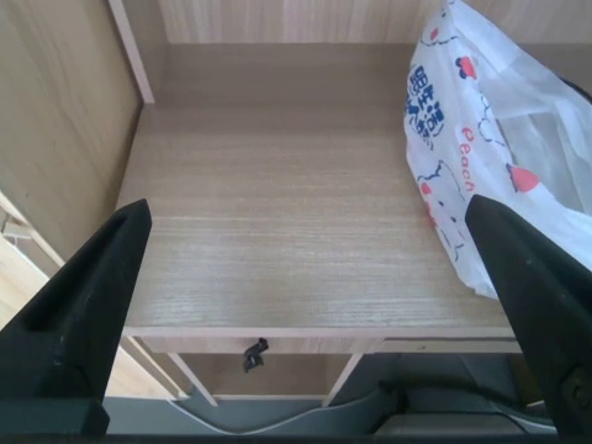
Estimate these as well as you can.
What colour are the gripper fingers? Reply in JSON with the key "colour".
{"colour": "black"}
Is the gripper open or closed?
The gripper is open.
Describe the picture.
Two dark gripper fingers reach over a wooden desk that has a printed plastic bag on its right side, with an open compartment and a cable below.
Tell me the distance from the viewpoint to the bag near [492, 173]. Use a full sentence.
Judging by eye, the bag near [492, 173] is 37.6 cm from the camera.
